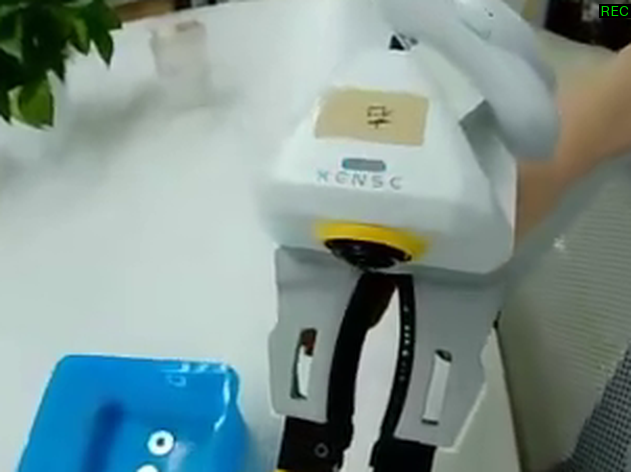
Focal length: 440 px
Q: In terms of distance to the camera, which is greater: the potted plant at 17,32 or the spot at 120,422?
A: the potted plant at 17,32
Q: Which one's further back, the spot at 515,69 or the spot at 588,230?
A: the spot at 588,230
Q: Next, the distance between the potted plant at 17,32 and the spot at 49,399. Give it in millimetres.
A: 450mm
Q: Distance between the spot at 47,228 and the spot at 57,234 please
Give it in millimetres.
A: 26mm
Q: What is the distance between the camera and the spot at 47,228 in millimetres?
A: 436mm
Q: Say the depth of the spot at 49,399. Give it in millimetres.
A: 212mm
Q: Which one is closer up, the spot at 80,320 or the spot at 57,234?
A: the spot at 80,320
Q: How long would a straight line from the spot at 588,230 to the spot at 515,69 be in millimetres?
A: 230mm
